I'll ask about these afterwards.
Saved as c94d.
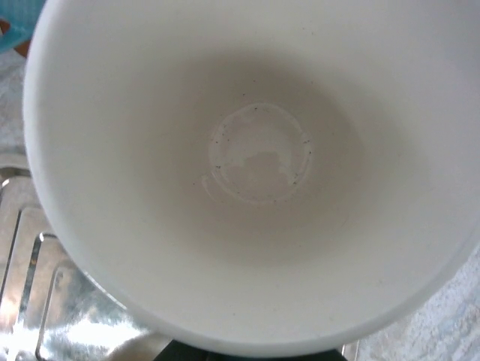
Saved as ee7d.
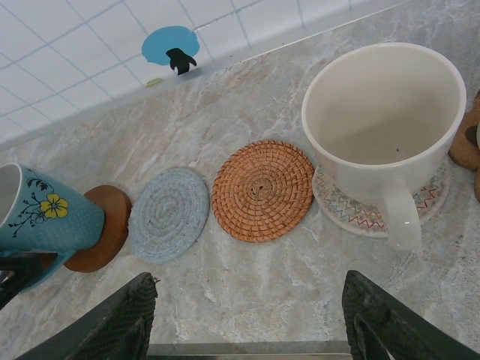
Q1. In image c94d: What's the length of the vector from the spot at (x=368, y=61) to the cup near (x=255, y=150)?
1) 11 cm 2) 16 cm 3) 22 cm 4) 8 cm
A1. 4

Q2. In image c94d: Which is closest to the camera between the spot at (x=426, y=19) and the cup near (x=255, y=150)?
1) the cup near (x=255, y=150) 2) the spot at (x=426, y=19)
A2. 2

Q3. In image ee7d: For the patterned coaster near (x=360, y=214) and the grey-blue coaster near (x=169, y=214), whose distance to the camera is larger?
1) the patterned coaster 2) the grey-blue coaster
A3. 2

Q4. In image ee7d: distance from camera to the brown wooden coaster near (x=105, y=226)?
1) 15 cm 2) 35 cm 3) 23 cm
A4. 2

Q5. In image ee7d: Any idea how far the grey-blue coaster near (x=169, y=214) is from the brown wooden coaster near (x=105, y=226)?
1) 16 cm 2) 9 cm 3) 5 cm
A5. 2

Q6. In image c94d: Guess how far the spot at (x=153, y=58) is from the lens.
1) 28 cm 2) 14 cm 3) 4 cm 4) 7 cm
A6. 4

